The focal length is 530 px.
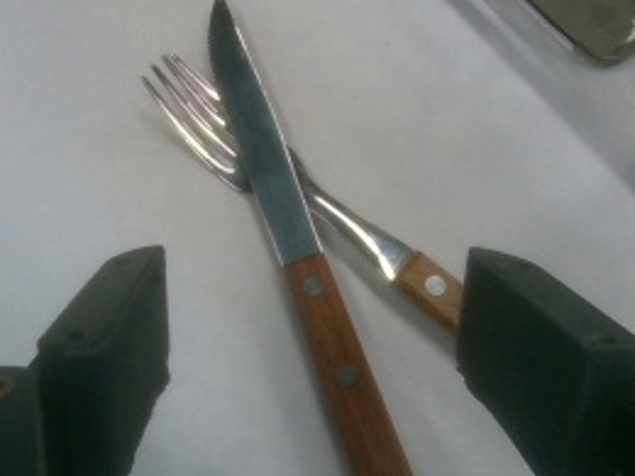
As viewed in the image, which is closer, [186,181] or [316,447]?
[316,447]

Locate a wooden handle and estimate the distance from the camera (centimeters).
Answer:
(326,316), 15.1 centimeters

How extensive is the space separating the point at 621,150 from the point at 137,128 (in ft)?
0.549

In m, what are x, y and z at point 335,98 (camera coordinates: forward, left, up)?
(0.193, -0.006, 0.050)

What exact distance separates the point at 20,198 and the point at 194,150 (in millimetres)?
61

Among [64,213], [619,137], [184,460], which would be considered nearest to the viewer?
[184,460]

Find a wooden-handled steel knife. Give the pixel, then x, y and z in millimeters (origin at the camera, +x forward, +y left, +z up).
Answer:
(296, 272), at (157, 6, -10)

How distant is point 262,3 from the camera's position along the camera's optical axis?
20.8 centimetres

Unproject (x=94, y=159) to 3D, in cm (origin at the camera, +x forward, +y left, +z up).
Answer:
(17.8, 7.8, 2.7)

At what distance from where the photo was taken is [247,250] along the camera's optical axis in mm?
170

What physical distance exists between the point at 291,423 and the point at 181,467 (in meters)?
0.033

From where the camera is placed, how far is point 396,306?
0.166m

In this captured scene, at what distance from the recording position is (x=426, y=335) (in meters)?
0.163

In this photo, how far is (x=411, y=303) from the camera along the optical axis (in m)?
0.166

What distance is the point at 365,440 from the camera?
14.1 centimetres

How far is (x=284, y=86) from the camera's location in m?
0.194

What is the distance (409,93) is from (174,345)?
12.0 cm

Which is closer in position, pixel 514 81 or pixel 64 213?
pixel 64 213

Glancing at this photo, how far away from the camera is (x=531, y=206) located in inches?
7.16
